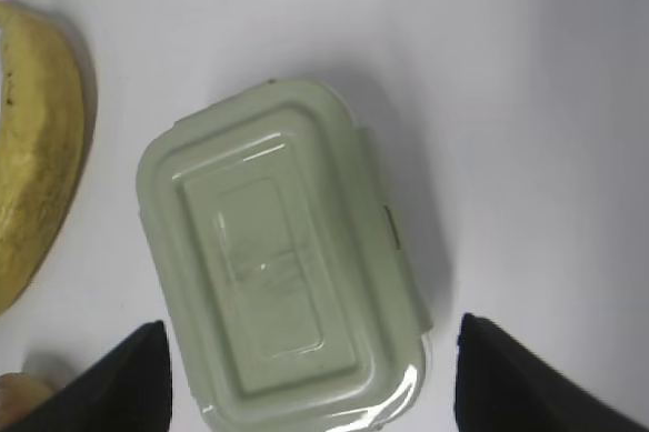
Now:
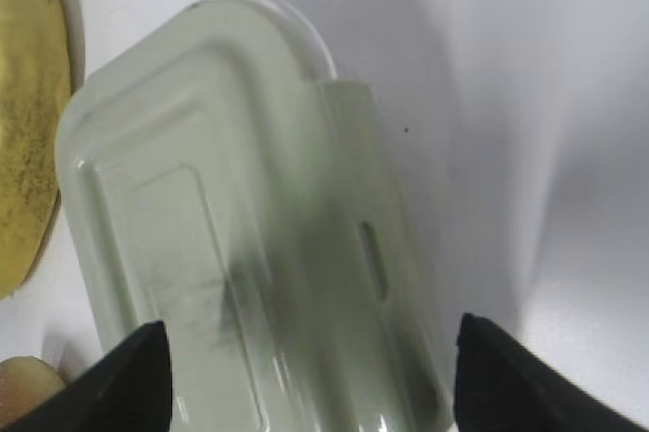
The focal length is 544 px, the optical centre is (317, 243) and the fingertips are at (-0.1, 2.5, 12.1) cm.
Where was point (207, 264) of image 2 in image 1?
[280, 240]
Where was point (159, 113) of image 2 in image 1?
[252, 144]
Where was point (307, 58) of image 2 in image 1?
[348, 113]
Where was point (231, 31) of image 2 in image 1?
[302, 97]
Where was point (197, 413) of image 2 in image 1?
[267, 345]
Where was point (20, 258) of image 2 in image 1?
[18, 281]
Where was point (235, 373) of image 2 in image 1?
[300, 309]
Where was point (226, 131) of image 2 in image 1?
[302, 155]
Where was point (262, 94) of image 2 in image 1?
[327, 134]
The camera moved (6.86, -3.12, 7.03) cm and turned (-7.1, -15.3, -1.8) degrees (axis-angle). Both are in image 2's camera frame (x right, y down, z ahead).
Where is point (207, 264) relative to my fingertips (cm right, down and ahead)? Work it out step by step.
Match in image 1: (280, 240)
Lens distortion: small
Corrected for the turn = (280, 240) rotated by (7.1, 15.3, 1.8) degrees = (428, 172)
Parallax in x = 428 - 207 = 221 px
Pixels from centre = 428 - 317 = 111 px
Depth = (focal length * move right - pixels from centre * move ahead) / parallax = (544 * 6.86 - 111 * 7.03) / 221 = (3731.84 - 780.33) / 221 = 2951.51 / 221 = 13.4 cm
Right of the camera = (x - centre x) * depth / focal length = (207 - 317) * 13.4 / 544 = -2.7 cm
Down from the camera = (y - centre y) * depth / focal length = (264 - 243) * 13.4 / 544 = 0.5 cm
From the fingertips = (right, down, depth) - fingertips = (-2.7, 0.5, 13.4) - (-0.1, 2.5, 12.1) = (-2.6, -2.0, 1.3) cm
If I closed now, would that point be between the fingertips? no
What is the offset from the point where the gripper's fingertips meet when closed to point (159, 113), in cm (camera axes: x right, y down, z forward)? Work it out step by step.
Match in image 1: (252, 144)
Lens distortion: small
Corrected for the turn = (252, 144) rotated by (7.1, 15.3, 1.8) degrees = (403, 72)
Parallax in x = 403 - 159 = 244 px
Pixels from centre = 403 - 317 = 86 px
Depth = (focal length * move right - pixels from centre * move ahead) / parallax = (544 * 6.86 - 86 * 7.03) / 244 = (3731.84 - 604.58) / 244 = 3127.26 / 244 = 12.8 cm
Right of the camera = (x - centre x) * depth / focal length = (159 - 317) * 12.8 / 544 = -3.7 cm
Down from the camera = (y - centre y) * depth / focal length = (113 - 243) * 12.8 / 544 = -3.1 cm
From the fingertips = (right, down, depth) - fingertips = (-3.7, -3.1, 12.8) - (-0.1, 2.5, 12.1) = (-3.6, -5.6, 0.7) cm
If I closed now, would that point be between the fingertips? no
